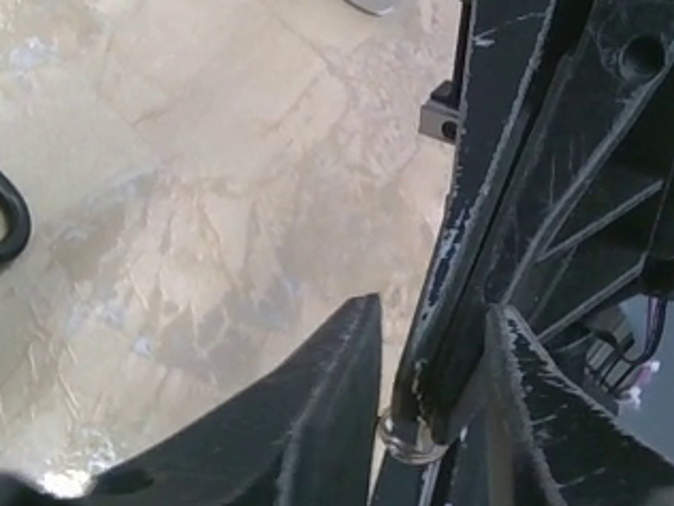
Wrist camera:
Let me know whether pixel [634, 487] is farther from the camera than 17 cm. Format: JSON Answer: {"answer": false}
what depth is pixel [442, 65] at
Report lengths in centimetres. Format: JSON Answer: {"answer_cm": 58.0}
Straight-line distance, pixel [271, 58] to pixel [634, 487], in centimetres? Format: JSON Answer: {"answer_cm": 41.2}
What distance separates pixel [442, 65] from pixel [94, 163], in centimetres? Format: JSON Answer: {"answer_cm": 29.8}
